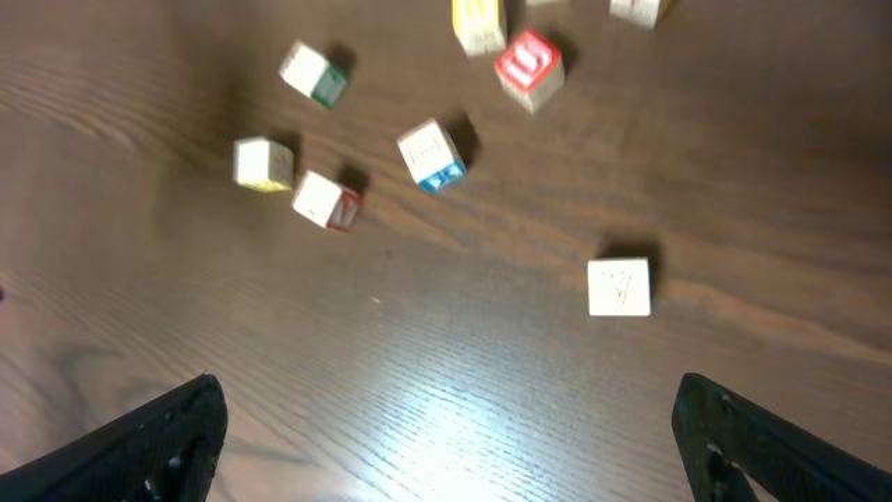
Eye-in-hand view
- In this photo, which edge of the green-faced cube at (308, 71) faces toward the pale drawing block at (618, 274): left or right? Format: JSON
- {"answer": "right"}
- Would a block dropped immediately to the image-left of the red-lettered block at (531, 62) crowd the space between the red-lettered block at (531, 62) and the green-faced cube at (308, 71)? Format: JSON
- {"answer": "yes"}
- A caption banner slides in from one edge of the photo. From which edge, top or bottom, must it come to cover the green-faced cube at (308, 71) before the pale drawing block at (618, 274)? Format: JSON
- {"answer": "top"}
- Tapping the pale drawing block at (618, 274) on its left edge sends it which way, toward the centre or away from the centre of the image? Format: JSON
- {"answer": "away from the centre"}
